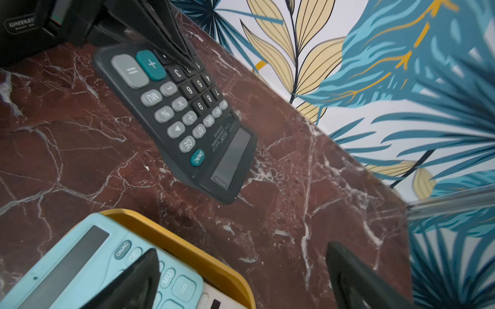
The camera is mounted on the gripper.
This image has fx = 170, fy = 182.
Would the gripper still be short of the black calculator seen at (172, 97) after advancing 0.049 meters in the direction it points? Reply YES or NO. YES
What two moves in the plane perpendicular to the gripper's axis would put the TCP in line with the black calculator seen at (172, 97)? left: 0.062 meters and up: 0.060 meters
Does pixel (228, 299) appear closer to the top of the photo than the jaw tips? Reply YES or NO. NO
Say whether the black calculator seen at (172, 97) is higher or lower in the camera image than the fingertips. higher
